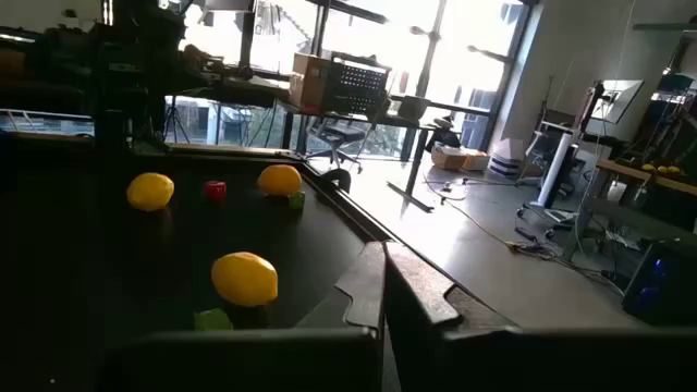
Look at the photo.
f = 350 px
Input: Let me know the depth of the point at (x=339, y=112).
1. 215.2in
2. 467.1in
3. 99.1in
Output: 3. 99.1in
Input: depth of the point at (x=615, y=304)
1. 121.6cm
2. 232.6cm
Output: 2. 232.6cm
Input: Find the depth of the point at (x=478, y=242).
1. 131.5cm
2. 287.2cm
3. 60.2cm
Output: 2. 287.2cm
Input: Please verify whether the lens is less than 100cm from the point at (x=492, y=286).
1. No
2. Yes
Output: 1. No
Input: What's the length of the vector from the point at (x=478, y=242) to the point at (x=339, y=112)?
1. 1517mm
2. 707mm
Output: 1. 1517mm
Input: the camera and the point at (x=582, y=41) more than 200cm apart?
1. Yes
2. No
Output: 1. Yes
